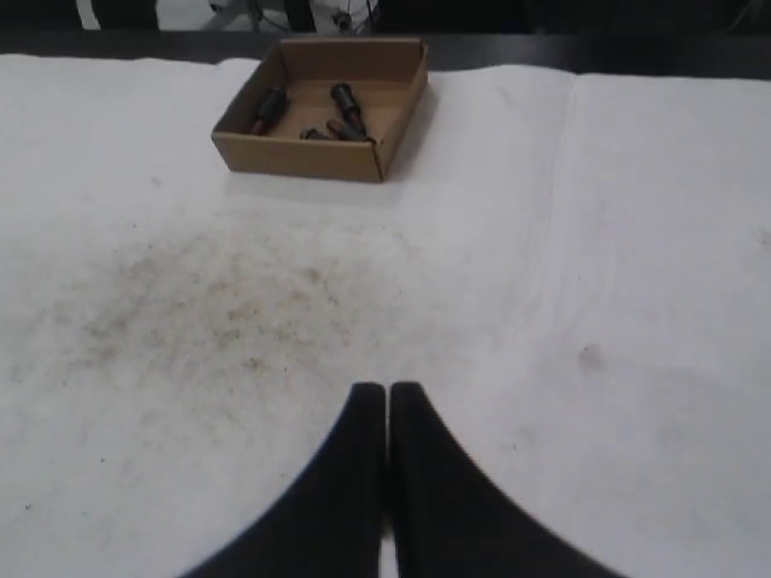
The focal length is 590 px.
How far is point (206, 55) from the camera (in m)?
0.698
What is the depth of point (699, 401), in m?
0.333
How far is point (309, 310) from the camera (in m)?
0.424
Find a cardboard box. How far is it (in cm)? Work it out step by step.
Location: (383, 69)
Edge pixels: (234, 98), (412, 111)
Span in pixels = √((412 − 234)² + (111 − 98)²) = 178 px
Actual span ≈ 16.7 cm
Depth = focal length × actual span ÷ span in pixels = 590 × 16.7 ÷ 178 = 55.4 cm
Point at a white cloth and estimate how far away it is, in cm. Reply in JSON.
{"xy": [555, 264], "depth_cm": 41.3}
